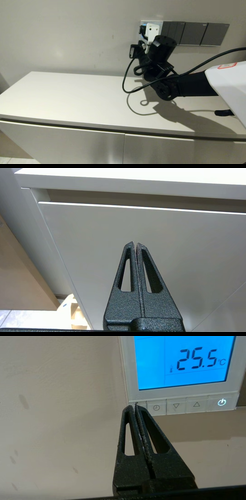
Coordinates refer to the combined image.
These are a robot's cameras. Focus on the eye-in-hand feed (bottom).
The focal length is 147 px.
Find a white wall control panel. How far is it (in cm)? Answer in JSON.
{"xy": [128, 370], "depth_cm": 10.7}
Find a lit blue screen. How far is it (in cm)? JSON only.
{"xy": [183, 361], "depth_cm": 9.9}
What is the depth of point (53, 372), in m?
0.132
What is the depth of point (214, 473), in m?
0.161
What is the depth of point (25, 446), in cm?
18.4
